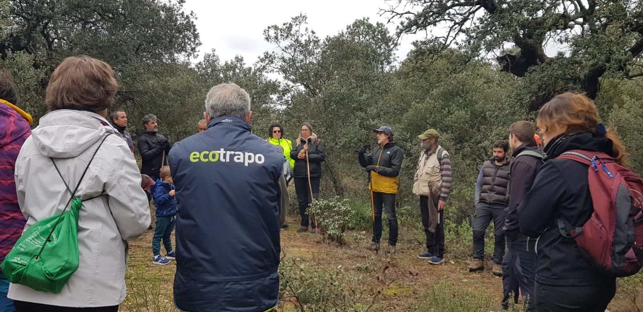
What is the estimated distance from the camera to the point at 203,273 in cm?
218

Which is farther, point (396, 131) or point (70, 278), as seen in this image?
point (396, 131)

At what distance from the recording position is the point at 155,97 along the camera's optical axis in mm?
14094

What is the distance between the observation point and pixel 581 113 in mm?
2668

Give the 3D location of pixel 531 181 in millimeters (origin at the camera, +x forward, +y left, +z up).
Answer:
(3830, -1809, -222)

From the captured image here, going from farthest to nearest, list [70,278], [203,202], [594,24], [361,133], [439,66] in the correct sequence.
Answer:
[439,66]
[361,133]
[594,24]
[203,202]
[70,278]

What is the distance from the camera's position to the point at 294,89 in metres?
14.2

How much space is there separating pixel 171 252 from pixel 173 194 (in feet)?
3.94

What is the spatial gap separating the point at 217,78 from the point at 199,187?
29.1 meters

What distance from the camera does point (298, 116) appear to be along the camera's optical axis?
1288 cm

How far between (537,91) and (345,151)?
5.01m

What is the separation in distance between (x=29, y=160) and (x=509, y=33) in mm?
10456

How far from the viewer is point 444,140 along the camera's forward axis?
12.7 m

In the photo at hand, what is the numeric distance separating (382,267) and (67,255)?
4.74m

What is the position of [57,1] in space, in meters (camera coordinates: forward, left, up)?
(11.69, 7.14, 4.20)

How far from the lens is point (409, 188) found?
483 inches

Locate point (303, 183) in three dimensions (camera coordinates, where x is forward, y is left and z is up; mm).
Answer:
(9374, 376, -581)

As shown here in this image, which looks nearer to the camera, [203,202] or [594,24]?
[203,202]

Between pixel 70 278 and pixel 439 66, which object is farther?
pixel 439 66

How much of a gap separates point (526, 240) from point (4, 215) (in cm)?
456

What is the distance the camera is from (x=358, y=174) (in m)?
12.7

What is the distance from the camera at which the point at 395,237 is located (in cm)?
760

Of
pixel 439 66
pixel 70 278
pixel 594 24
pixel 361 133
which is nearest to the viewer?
pixel 70 278
